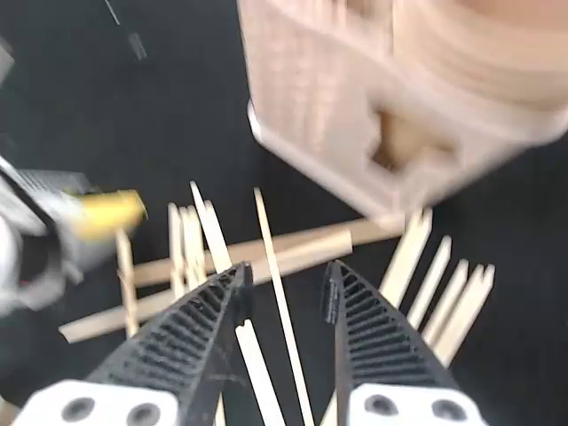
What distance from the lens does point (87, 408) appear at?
74 millimetres

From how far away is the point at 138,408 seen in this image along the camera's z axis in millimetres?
73

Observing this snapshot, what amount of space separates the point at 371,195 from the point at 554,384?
6.72 inches

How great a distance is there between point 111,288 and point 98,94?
0.146 metres

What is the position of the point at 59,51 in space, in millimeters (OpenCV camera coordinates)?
(-171, -122, 315)

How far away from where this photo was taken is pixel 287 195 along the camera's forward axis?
0.945ft

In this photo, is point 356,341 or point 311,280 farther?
point 311,280

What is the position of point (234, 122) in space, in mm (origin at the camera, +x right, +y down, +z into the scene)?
(-33, -63, 300)

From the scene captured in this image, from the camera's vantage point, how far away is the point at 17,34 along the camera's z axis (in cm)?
32.0

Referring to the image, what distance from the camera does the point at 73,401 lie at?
73 mm

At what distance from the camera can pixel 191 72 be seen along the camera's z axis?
12.16 inches

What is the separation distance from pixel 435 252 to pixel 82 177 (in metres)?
0.257

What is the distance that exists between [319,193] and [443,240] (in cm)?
9.2

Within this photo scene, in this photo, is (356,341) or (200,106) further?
(200,106)

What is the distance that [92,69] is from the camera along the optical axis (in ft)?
1.021

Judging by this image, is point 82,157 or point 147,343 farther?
point 82,157

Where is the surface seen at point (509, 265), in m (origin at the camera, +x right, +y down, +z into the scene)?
(0.158, 0.040, 0.278)

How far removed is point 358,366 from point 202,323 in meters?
0.039

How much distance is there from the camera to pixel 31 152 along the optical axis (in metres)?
0.299

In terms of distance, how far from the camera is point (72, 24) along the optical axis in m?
0.320

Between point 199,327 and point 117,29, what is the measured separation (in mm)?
297
